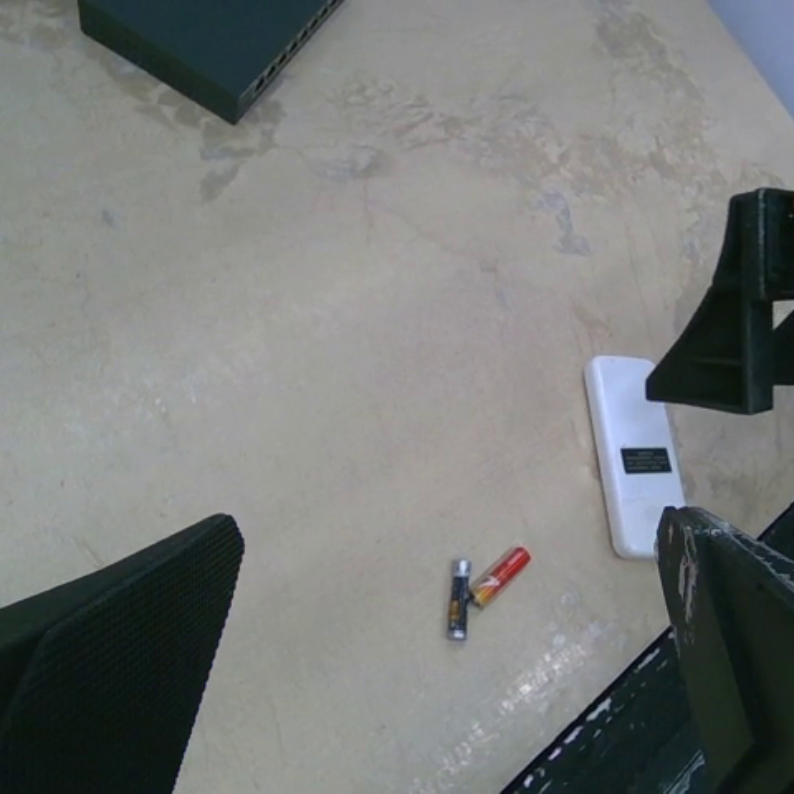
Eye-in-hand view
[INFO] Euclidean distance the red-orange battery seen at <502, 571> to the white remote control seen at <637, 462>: 117 mm
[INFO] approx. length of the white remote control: 132 mm
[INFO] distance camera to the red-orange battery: 396 mm
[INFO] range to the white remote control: 452 mm
